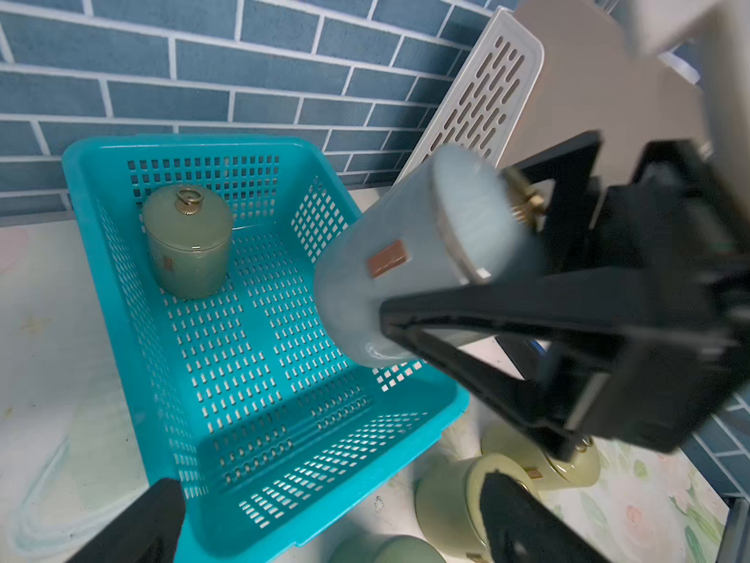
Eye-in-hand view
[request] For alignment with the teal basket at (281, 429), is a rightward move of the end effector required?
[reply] No
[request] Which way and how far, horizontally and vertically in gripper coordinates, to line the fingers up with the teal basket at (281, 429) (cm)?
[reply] 5.3 left; 16.9 down
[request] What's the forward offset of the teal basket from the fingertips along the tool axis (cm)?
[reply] 17.2
